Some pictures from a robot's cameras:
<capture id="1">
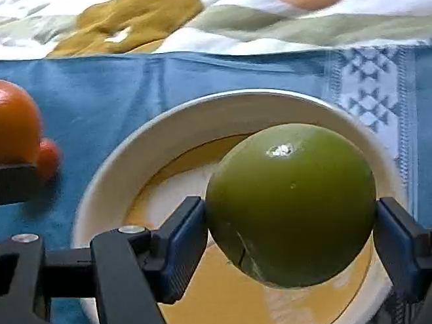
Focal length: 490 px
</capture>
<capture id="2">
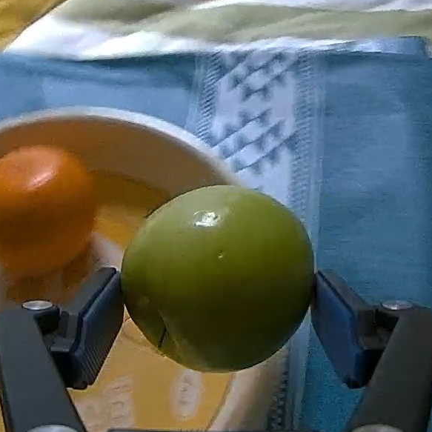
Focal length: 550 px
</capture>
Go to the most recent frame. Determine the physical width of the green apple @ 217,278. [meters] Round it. 0.05 meters or so.
